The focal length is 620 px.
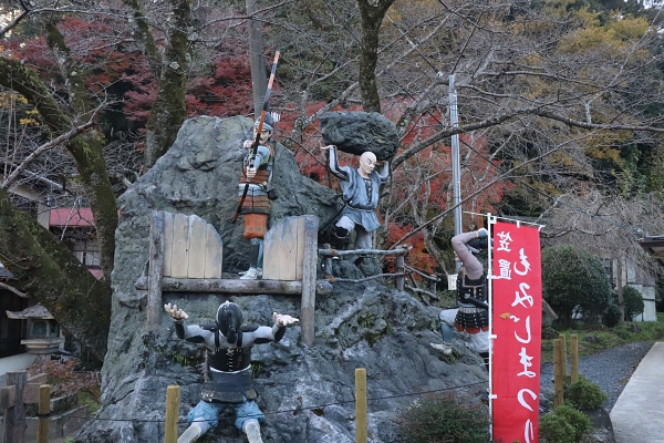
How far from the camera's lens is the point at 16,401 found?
21.2ft

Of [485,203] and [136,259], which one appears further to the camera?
[485,203]

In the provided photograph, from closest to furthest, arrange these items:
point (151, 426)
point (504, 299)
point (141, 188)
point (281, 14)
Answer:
point (151, 426) < point (504, 299) < point (141, 188) < point (281, 14)

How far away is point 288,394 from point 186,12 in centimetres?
675

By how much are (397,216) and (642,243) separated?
7.18 metres

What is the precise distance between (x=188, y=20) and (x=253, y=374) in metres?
6.43

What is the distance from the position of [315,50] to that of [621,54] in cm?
664

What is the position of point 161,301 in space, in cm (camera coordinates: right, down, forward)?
(-168, 79, 607)

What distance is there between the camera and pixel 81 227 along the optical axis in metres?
15.7

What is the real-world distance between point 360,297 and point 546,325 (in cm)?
1268

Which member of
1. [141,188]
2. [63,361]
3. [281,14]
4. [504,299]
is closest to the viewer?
[504,299]

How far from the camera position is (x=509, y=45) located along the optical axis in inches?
449

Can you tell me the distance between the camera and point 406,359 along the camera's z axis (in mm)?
6961

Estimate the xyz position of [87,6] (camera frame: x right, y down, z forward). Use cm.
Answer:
(-384, -339, 970)

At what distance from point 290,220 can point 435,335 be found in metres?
2.67

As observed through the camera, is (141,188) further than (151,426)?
Yes

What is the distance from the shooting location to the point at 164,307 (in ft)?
19.1

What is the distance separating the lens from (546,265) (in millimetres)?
18984

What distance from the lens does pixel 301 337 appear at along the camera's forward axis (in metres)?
6.22

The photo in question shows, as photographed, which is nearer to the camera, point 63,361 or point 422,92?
point 422,92

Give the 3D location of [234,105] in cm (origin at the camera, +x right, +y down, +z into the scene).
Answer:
(-233, -276, 1469)

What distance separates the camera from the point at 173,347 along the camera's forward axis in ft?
19.6

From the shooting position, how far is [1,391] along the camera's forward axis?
637 centimetres
